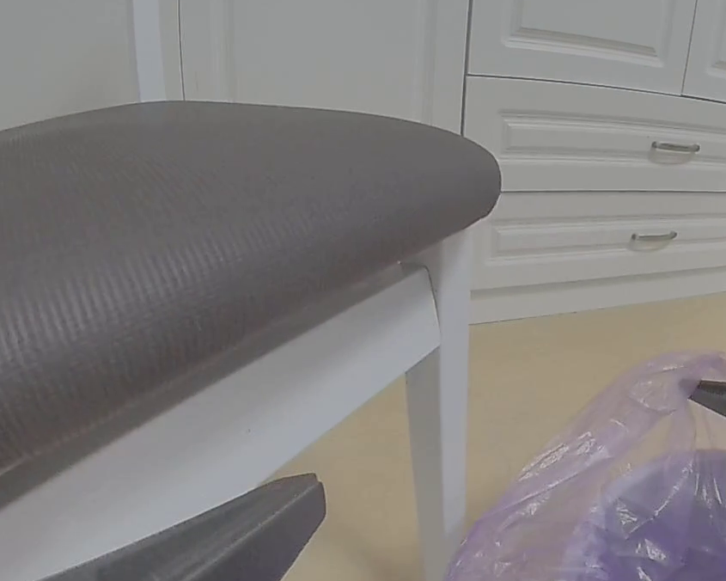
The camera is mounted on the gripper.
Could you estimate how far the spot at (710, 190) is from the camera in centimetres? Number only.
67.3
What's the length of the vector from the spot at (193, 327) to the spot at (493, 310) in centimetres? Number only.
77.6
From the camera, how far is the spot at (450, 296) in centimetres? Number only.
20.1
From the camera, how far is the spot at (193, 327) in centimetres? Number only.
9.3
